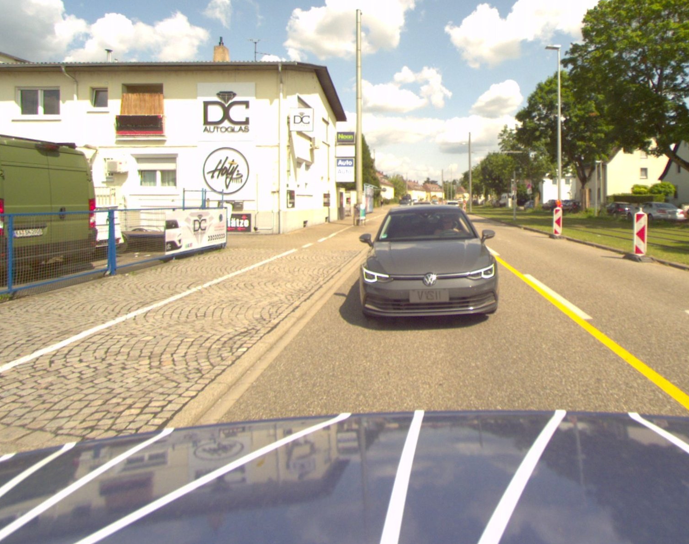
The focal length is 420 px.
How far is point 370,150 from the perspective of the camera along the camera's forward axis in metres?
71.8

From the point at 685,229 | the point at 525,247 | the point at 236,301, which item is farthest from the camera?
the point at 685,229

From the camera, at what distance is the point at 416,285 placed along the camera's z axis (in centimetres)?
485

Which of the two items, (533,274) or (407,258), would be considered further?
(533,274)

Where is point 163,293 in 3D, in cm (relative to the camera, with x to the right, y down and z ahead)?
(-299, 30, 802)

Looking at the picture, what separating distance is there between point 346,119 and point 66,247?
874 inches

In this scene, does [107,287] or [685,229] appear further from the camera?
[685,229]

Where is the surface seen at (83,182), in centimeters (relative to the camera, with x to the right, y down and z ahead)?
(-513, -189, 936)

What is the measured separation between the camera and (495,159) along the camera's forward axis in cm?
6681

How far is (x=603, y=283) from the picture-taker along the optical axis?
732 cm

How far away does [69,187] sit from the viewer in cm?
905

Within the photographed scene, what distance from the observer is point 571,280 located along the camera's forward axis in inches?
302

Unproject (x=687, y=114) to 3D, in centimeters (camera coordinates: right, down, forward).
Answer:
(1994, -887, 2010)

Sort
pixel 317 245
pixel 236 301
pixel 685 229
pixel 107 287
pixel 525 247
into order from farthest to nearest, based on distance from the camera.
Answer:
pixel 685 229 → pixel 317 245 → pixel 525 247 → pixel 107 287 → pixel 236 301

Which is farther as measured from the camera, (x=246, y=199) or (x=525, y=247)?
(x=246, y=199)

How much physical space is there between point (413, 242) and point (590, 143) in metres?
32.7

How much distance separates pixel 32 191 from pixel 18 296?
71.3 inches

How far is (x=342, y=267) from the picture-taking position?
10.7m

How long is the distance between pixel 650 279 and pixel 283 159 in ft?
47.6

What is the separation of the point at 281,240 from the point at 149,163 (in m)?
7.29

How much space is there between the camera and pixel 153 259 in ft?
40.5

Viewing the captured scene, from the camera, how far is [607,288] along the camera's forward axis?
679 cm

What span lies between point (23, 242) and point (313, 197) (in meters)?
15.4
